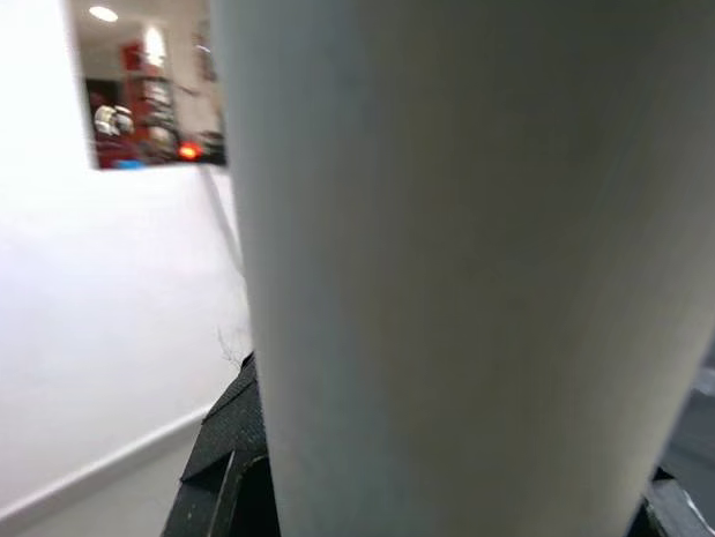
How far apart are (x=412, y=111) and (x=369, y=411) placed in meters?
0.03

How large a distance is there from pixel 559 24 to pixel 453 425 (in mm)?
38

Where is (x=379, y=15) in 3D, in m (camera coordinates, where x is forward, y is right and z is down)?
(0.036, 0.002, -0.020)

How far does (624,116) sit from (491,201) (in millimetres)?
13

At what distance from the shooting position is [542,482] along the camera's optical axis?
0.174ft

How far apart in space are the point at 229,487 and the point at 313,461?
14mm

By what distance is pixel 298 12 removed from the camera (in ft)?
0.13

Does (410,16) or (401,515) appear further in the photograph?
(401,515)

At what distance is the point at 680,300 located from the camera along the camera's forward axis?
48mm

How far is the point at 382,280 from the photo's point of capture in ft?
0.15

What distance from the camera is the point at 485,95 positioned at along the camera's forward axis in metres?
0.04

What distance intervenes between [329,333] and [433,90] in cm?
2.6

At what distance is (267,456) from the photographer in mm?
66

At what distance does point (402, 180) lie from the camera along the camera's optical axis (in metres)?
0.04

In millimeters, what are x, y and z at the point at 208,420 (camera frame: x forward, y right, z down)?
(76, -24, 25)

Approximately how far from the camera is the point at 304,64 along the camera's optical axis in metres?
0.04

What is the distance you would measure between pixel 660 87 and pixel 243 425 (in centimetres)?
6.6

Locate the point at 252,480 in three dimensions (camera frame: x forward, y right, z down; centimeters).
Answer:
(6.5, -1.5, 3.0)

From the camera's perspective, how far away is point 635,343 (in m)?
0.05
